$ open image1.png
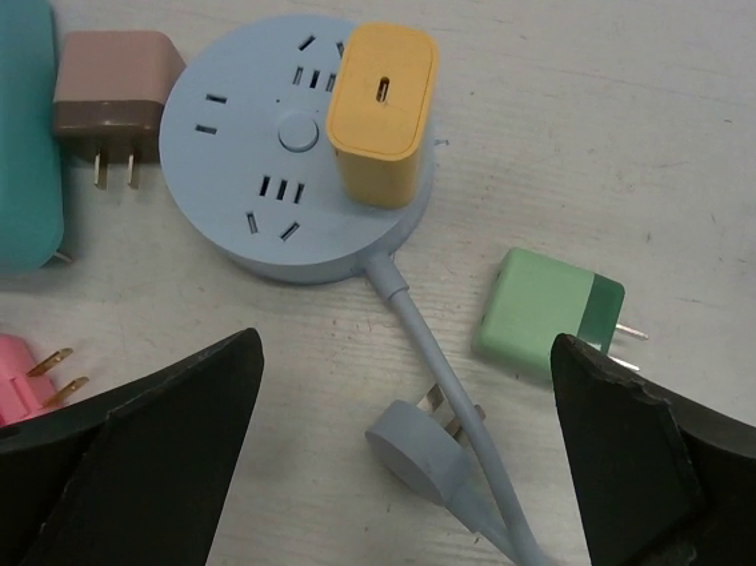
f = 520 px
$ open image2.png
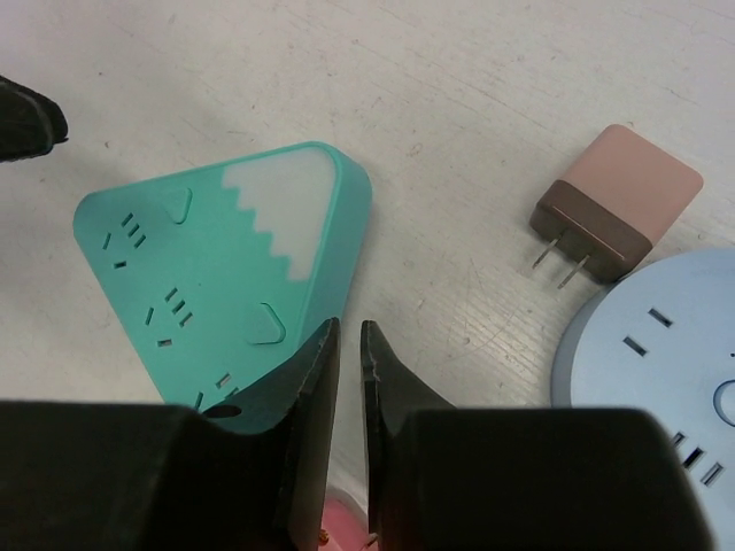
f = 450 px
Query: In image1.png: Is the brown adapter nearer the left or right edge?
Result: Left.
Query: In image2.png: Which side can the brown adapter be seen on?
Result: Right.
